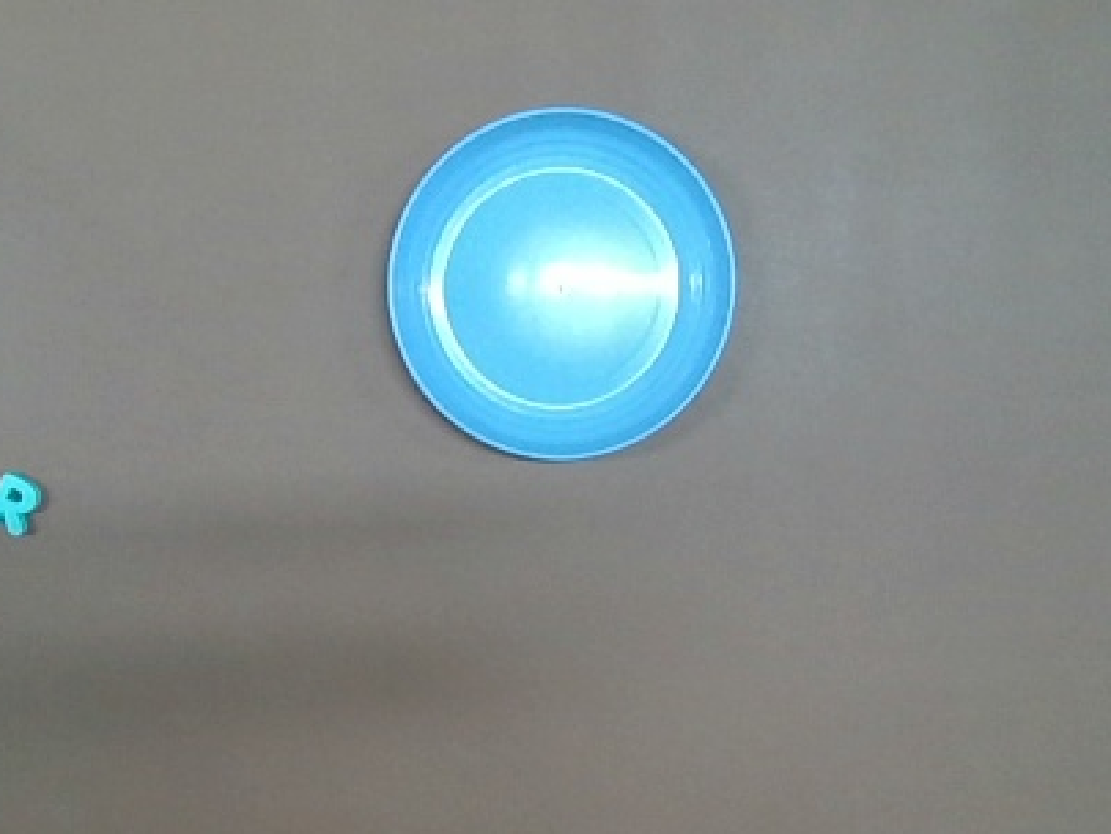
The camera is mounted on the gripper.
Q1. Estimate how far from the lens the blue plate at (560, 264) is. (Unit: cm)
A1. 61.9

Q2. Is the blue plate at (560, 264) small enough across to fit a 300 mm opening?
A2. yep

